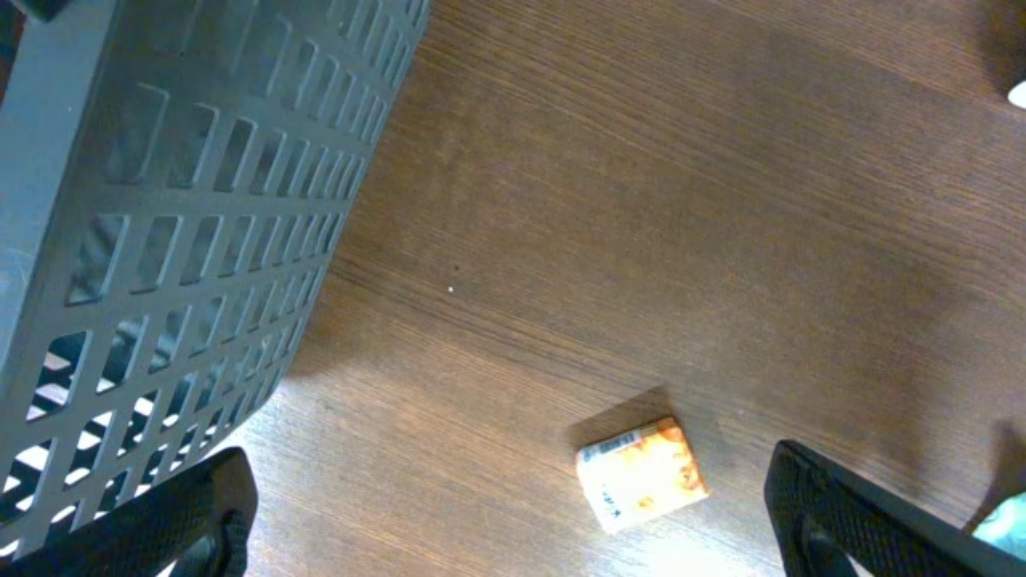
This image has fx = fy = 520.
Depth estimate for the grey slatted basket at (177,209), please.
Approx. 0.163 metres.
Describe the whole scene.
A brown wood-grain surface is seen from above, with a grey slotted plastic basket on the left and a small orange and white packet or box near the bottom. Two black gripper fingers reach in from the bottom edge. Parts of a teal item and a white item show at the right edge.
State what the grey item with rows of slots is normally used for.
Holding or storing things.
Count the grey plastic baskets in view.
One basket.
